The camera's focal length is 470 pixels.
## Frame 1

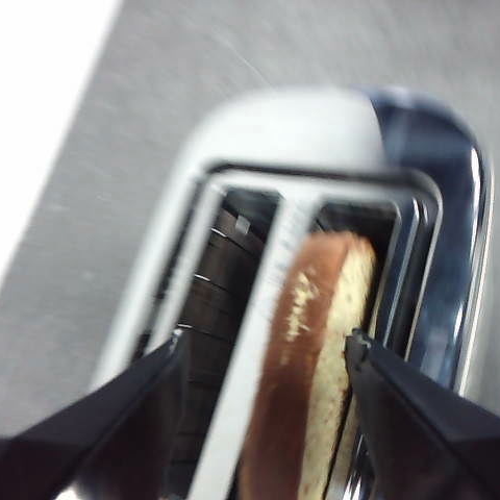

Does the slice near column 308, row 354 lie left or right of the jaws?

Right

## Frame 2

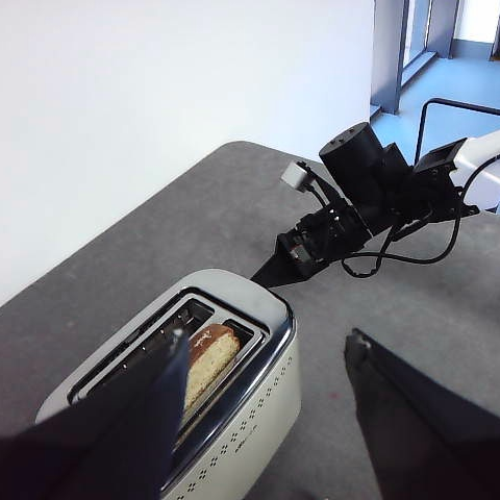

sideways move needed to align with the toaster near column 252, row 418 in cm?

Left by 1.6 centimeters

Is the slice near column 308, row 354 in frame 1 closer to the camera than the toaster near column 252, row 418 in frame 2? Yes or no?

Yes

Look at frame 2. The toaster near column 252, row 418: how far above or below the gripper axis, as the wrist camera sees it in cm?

Down by 23.2 centimeters

